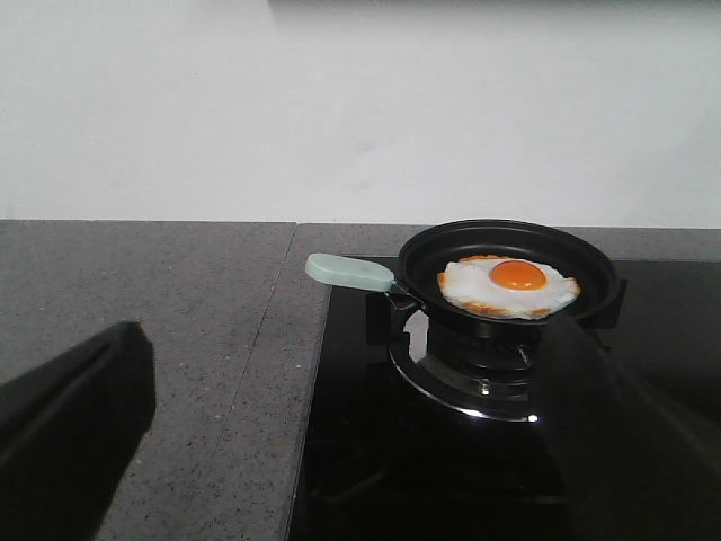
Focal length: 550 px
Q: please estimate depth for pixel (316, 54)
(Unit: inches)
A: ~25.0 inches.
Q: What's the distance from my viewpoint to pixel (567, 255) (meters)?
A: ~0.473 meters.
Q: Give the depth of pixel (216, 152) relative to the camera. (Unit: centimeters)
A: ~69.2 centimeters.
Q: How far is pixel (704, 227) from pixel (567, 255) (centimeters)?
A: ~36.1 centimeters.
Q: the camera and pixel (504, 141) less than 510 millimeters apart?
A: No.
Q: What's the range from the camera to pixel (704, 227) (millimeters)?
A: ~715 millimeters.
